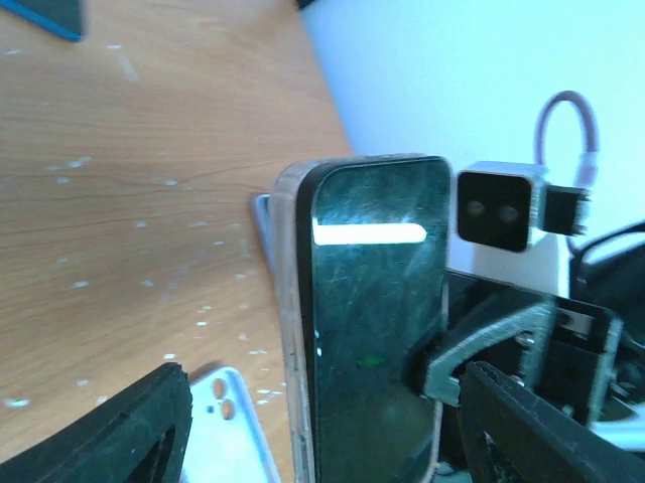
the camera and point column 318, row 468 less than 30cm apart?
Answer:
yes
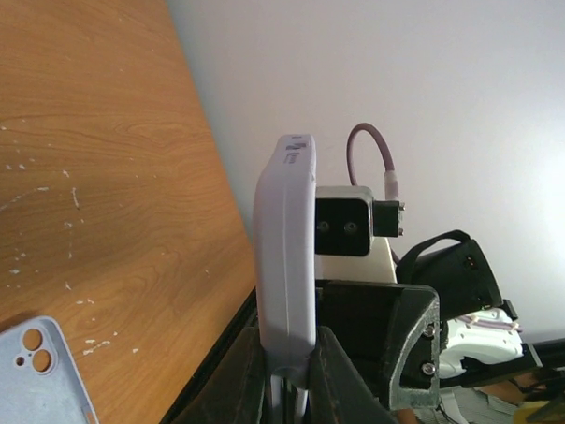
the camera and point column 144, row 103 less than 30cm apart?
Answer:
no
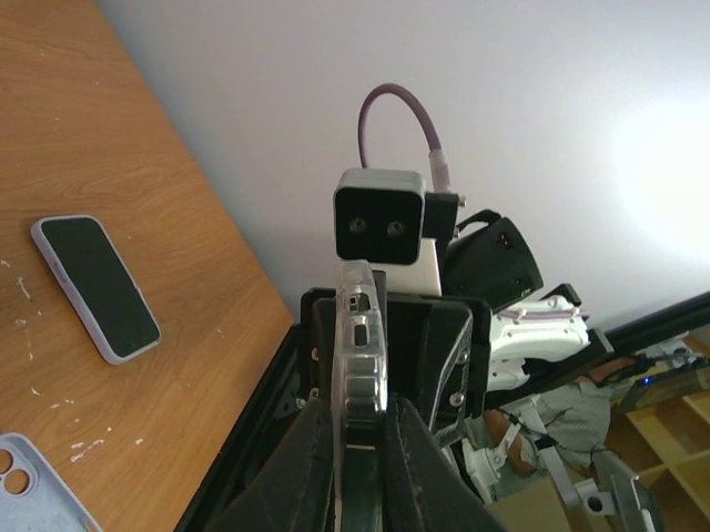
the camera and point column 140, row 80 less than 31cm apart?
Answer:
no
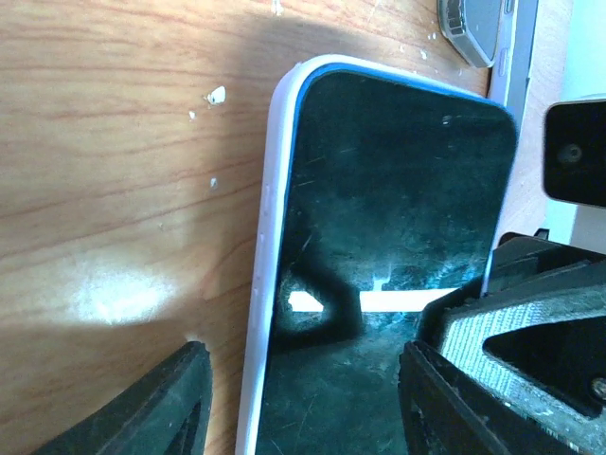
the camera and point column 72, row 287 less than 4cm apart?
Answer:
no
